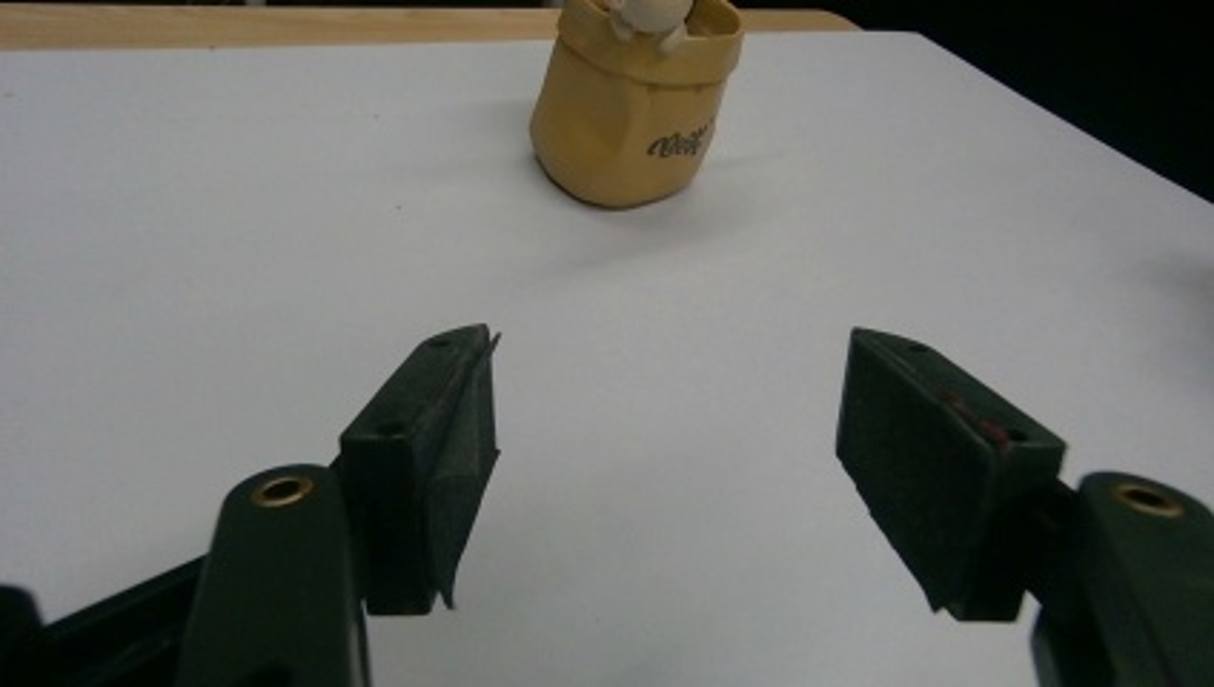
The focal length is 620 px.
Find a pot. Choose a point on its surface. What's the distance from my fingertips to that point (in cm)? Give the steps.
Where the fingertips would meet: at (660, 385), depth ≈ 11.4 cm
Pot: at (637, 110), depth ≈ 24.9 cm
Ahead = object depth − fingertip depth = 24.9 − 11.4 = 13.5 cm
Right of the fingertips ≈ 0.2 cm
Down from the fingertips ≈ -10.1 cm
Straight-line distance = √(ahead² + right² + down²) = √(13.5² + 0.2² + (-10.1)²) = 16.9 cm
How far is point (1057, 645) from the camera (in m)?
0.064
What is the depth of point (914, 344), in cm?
9.3
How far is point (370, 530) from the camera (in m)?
0.071
